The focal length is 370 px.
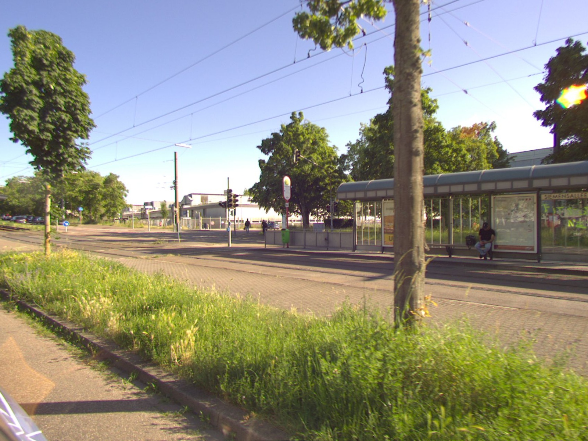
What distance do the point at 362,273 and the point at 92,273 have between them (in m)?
6.69

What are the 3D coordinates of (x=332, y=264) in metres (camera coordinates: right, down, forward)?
(1.30, 1.46, 12.42)

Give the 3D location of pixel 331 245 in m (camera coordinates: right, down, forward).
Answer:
(1.75, 1.12, 16.96)

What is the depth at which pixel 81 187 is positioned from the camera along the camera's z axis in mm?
72540

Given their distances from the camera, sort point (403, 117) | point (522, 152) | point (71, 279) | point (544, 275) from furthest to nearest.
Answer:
point (522, 152) → point (544, 275) → point (71, 279) → point (403, 117)

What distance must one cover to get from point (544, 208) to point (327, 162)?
22.7 m

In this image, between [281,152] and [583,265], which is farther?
[281,152]

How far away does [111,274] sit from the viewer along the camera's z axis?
8231 mm

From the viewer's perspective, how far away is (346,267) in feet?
38.0

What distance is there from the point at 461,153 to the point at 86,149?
2562 cm

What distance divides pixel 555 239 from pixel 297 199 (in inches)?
1087

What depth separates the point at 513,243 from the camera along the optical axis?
12.1m

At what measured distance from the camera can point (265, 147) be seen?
37967 millimetres

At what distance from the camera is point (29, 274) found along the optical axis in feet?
26.8

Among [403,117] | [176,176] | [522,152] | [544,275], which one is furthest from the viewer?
[176,176]

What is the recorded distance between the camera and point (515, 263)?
37.3 feet

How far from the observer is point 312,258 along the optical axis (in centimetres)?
1476

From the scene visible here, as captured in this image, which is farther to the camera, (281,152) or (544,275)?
(281,152)

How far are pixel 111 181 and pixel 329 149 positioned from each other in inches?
1973

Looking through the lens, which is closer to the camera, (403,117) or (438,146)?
(403,117)

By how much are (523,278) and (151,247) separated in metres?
19.8

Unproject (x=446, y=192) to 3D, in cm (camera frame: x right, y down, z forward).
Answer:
(509, -91, 1223)

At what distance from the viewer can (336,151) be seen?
44.1 metres
